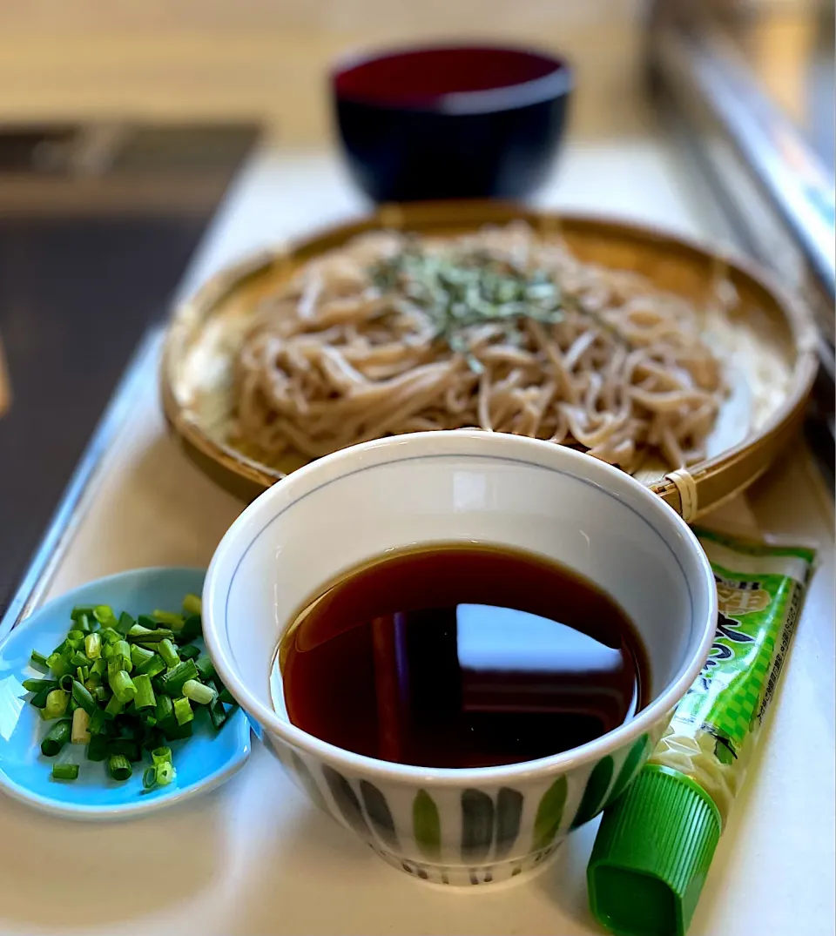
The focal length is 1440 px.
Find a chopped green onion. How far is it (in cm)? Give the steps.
Position in the image: (125, 696)
Edges: (43, 719), (210, 659)
Size in pixels = sqrt((210 - 43)**2 + (719 - 659)**2) = 177 px
Physical size ~ 4.0 cm
Distance = focal length * physical size / size in pixels = 1440 * 4.0 / 177 = 32.5 cm
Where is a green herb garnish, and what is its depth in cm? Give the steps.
Position in the image: (469, 294)
Edges: (372, 275), (562, 313)
Size in pixels = sqrt((562 - 372)**2 + (313 - 275)**2) = 194 px
Physical size ~ 5.8 cm
Distance = focal length * physical size / size in pixels = 1440 * 5.8 / 194 = 43.1 cm
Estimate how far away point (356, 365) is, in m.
0.41
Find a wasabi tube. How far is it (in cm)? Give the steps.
Position in the image: (737, 663)
Edges: (723, 825), (768, 548)
Size in pixels = sqrt((768 - 723)**2 + (825 - 548)**2) = 281 px
Physical size ~ 6.4 cm
Distance = focal length * physical size / size in pixels = 1440 * 6.4 / 281 = 32.8 cm
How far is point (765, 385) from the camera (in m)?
0.41
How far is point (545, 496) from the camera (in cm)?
33.1
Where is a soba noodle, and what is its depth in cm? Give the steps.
Position in the image: (477, 350)
Edges: (246, 342), (718, 361)
Size in pixels = sqrt((718 - 246)**2 + (361 - 342)**2) = 472 px
Physical size ~ 13.5 cm
Distance = focal length * physical size / size in pixels = 1440 * 13.5 / 472 = 41.2 cm
